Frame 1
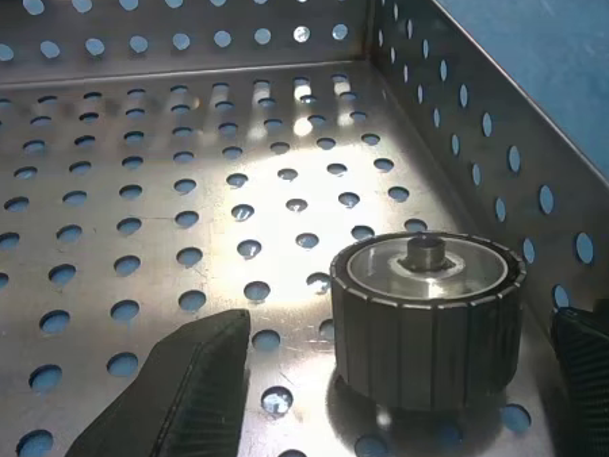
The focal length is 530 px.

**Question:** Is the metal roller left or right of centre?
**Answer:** right

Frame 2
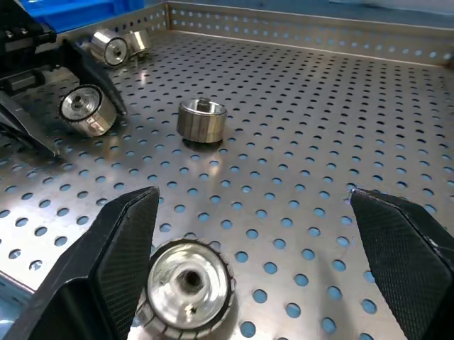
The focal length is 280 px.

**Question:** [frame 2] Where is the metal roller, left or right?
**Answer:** left

